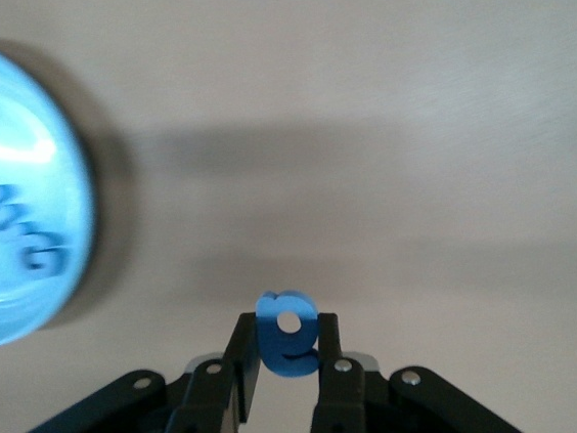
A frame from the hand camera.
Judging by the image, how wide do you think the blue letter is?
2 cm
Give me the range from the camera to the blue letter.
14 cm
